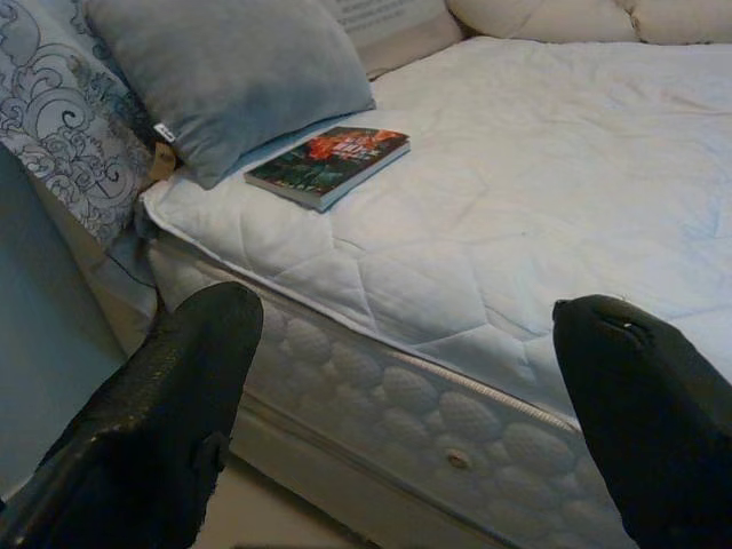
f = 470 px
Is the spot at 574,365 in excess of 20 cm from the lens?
No.
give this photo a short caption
gripper facing a bed with pillows
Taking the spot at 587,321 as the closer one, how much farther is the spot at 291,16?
62.5 cm.
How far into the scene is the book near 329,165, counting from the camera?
63.1 cm.
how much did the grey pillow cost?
can't tell from the photo
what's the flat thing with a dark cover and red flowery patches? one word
book
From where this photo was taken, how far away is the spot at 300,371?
59.0 cm.
